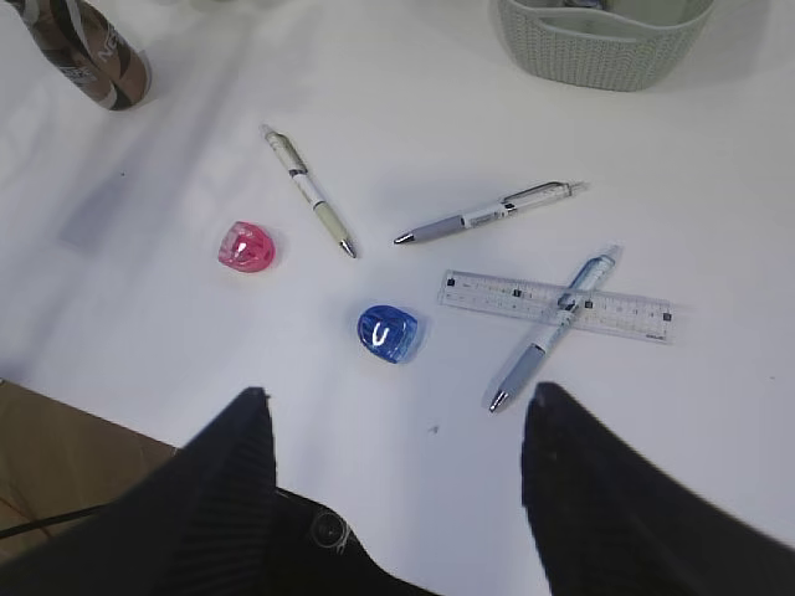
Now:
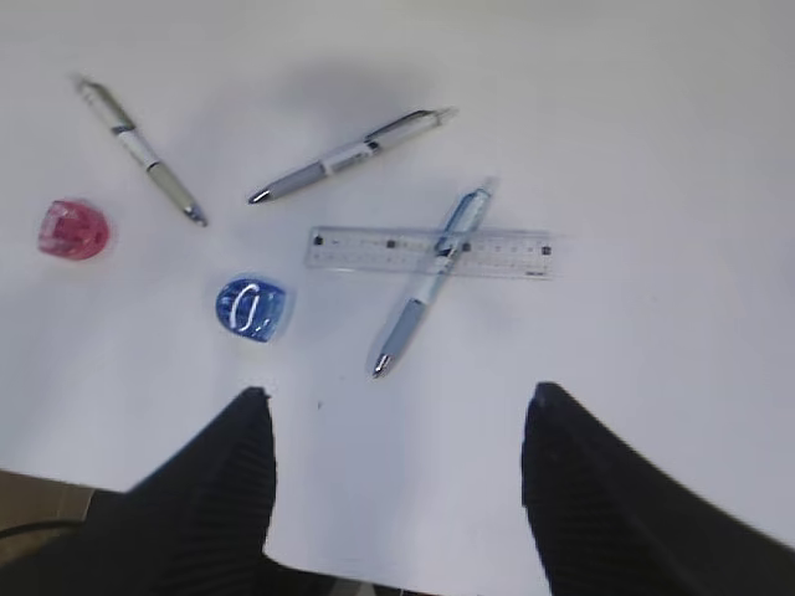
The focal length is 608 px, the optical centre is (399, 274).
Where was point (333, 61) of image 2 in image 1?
[483, 133]
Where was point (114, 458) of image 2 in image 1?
hidden
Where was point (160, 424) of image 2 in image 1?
[292, 424]
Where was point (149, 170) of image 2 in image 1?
[315, 207]
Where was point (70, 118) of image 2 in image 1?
[257, 159]
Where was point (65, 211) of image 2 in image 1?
[244, 231]
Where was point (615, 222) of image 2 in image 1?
[734, 300]
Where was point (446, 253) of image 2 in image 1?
[568, 308]
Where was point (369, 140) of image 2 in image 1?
[505, 202]
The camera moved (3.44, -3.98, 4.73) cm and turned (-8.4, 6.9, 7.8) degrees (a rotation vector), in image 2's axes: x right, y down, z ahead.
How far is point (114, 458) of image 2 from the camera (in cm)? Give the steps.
Same point in image 1: hidden, so can't triangulate
Depth ≈ 39.8 cm
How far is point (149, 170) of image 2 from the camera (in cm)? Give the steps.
Same point in image 1: (315, 207)
Lens distortion: small
Without the rotation = (315, 207) rotated by (8.4, -6.9, -7.8) degrees = (220, 130)
Shift in x = 220 − 149 = 71 px
Pixels from centre = 220 − 399 = -179 px
Depth = (focal length × move right − pixels from centre × move ahead) / shift = (608 × 3.44 − (-179) × 4.73) / 71 = (2091.52 − (-846.67)) / 71 = 2938.19 / 71 = 41.4 cm
